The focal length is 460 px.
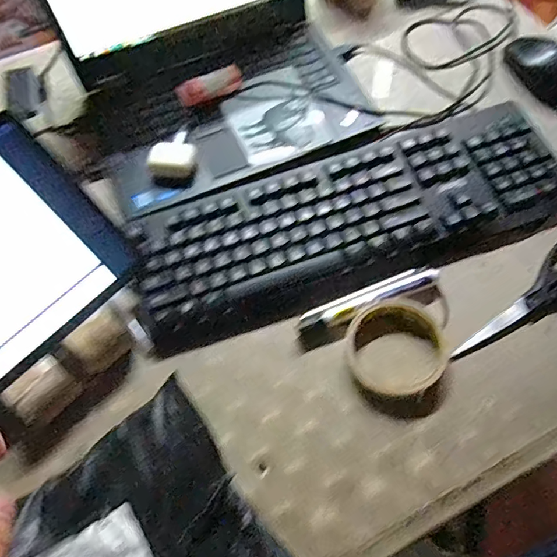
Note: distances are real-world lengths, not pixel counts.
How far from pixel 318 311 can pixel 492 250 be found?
0.604 ft

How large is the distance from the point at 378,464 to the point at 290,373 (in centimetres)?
10.5

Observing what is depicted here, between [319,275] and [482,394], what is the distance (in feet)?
0.58

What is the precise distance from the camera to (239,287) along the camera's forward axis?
432 millimetres

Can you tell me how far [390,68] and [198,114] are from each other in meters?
0.25

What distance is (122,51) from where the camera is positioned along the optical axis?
600 mm

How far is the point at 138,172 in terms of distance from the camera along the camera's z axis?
54.4 centimetres

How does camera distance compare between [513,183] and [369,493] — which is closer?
[369,493]

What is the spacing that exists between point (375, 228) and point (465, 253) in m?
0.09

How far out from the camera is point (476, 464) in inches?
13.99

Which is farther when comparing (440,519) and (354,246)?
(354,246)

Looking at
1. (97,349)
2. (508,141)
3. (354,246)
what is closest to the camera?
(97,349)

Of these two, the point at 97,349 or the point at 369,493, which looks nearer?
the point at 369,493

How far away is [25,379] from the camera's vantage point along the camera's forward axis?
37.7 centimetres

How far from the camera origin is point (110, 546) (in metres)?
0.31

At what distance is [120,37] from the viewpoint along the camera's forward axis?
59.3 cm

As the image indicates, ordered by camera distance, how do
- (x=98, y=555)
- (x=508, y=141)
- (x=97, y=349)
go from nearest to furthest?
(x=98, y=555) < (x=97, y=349) < (x=508, y=141)

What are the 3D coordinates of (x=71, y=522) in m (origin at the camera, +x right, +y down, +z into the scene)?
(-0.146, 0.173, 0.321)

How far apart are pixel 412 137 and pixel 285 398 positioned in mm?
303

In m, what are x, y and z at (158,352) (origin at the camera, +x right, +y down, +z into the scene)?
(-0.110, 0.069, 0.426)

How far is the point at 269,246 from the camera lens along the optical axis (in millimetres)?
445

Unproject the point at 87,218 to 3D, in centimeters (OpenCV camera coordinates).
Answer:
(-16.7, -5.2, 41.9)

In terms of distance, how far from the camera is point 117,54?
599mm
